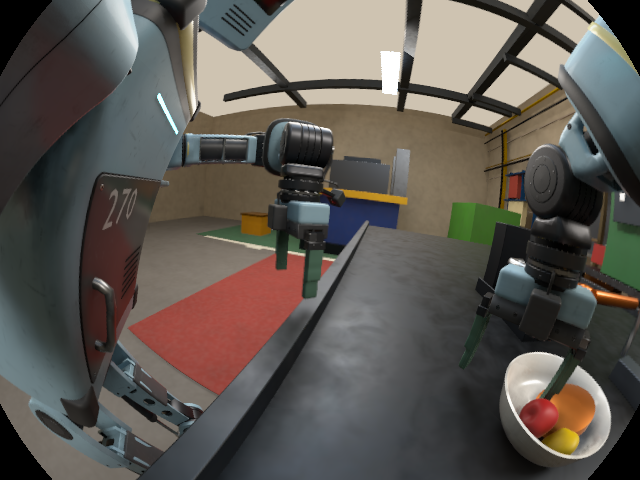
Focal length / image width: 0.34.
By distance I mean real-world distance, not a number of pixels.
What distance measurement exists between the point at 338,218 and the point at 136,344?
3.744 m

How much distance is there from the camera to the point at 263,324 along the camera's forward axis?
68.08 inches

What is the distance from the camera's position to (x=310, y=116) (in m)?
6.253

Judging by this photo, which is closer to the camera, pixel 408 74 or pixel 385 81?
pixel 408 74

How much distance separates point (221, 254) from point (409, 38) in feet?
15.917

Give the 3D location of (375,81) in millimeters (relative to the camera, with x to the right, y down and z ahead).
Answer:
(1305, -3727, 4028)

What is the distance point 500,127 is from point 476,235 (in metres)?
4.471

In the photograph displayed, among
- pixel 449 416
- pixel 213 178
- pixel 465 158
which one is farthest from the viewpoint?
pixel 213 178

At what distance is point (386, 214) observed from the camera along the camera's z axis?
153.68 inches

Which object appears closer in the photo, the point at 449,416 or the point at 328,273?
the point at 449,416

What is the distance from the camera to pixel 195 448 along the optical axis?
0.256 feet

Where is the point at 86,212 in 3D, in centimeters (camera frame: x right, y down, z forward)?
(-18.2, -2.1, 9.7)

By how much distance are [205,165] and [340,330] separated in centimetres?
920.2

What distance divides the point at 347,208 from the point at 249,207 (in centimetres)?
452.3

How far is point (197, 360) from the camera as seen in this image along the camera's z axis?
114.4cm

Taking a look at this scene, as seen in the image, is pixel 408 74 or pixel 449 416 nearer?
pixel 449 416

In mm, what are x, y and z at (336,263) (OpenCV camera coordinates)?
(41, 58, 532)

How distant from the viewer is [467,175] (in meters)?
5.264

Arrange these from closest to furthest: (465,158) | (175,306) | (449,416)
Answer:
(449,416) < (175,306) < (465,158)

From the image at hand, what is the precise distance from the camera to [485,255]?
1006mm

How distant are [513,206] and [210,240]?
645.6cm

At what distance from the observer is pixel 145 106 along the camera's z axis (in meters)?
0.125

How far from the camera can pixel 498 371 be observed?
191 millimetres
